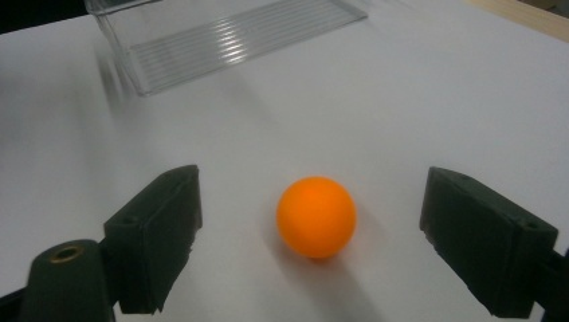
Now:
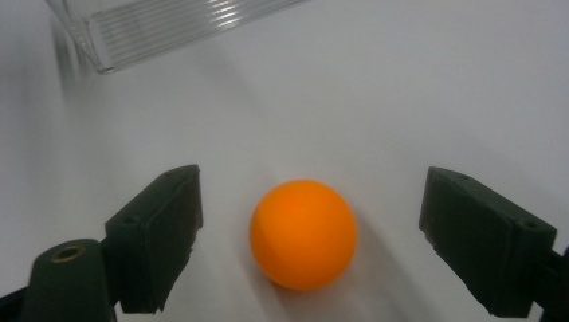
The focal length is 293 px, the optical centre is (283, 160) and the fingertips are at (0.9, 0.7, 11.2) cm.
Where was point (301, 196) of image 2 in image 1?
[314, 188]
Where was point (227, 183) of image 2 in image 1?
[251, 184]
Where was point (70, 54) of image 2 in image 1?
[114, 79]
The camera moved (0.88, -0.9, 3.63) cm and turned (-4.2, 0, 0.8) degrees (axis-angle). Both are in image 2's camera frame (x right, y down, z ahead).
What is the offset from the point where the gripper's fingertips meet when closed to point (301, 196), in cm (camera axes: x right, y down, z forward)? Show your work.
In image 1: (314, 188)
Lens distortion: small
With the camera's turn undone = (314, 188) rotated by (4.2, 0, -0.8) degrees = (314, 166)
Shift in y = 166 - 196 = -30 px
Pixels from centre = 166 - 160 = 6 px
Depth = (focal length * move down - pixels from centre * move ahead) / shift = (293 * (-0.9) - 6 * 3.63) / (-30) = (-263.7 - 21.78) / (-30) = -285.48 / (-30) = 9.5 cm
Right of the camera = (x - centre x) * depth / focal length = (301 - 283) * 9.5 / 293 = 0.6 cm
Down from the camera = (y - centre y) * depth / focal length = (196 - 160) * 9.5 / 293 = 1.2 cm
Offset = (right, down, depth) - fingertips = (0.6, 1.2, 9.5) - (0.9, 0.7, 11.2) = (-0.3, 0.5, -1.7) cm
Between the fingers? yes
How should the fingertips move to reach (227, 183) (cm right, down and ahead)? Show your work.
In image 1: (251, 184)
Lens distortion: small
With the camera's turn undone = (251, 184) rotated by (4.2, 0, -0.8) degrees = (251, 163)
Shift in x = 251 - 227 = 24 px
Pixels from centre = 251 - 283 = -32 px
Depth = (focal length * move right - pixels from centre * move ahead) / shift = (293 * 0.88 - (-32) * 3.63) / 24 = (257.84 - (-116.16)) / 24 = 374 / 24 = 15.6 cm
Right of the camera = (x - centre x) * depth / focal length = (227 - 283) * 15.6 / 293 = -3.0 cm
Down from the camera = (y - centre y) * depth / focal length = (183 - 160) * 15.6 / 293 = 1.2 cm
Offset = (right, down, depth) - fingertips = (-3.0, 1.2, 15.6) - (0.9, 0.7, 11.2) = (-3.9, 0.5, 4.4) cm
Between the fingers? no
